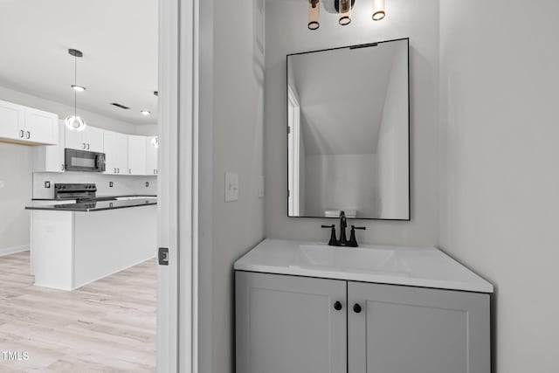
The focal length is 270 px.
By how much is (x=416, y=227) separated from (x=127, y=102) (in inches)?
208

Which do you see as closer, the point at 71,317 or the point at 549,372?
the point at 549,372

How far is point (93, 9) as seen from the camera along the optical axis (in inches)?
93.2

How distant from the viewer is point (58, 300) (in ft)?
8.73

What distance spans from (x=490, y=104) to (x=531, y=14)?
29 cm

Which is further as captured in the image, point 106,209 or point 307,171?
point 106,209

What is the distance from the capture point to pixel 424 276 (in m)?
1.03

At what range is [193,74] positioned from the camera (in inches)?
35.3

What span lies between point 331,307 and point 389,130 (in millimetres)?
1014

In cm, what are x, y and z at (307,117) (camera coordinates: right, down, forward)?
(17, -42, 166)

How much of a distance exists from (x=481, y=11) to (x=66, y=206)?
4.00m

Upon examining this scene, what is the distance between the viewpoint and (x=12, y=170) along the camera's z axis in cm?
436

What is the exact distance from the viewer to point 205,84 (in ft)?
3.05

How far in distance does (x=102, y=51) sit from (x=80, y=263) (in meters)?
2.39

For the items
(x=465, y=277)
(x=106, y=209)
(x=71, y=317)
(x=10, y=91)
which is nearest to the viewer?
(x=465, y=277)

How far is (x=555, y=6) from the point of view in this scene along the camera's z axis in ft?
2.27

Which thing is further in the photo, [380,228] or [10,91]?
[10,91]

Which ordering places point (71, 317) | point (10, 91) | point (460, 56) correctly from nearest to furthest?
point (460, 56), point (71, 317), point (10, 91)

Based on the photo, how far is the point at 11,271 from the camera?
3.55 metres

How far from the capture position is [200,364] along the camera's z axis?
0.93 m

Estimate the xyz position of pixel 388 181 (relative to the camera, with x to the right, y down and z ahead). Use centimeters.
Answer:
(61, -3, 154)

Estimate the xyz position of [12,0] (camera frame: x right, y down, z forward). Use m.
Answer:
(-2.20, -1.54, 2.24)

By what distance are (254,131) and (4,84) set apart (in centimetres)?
496
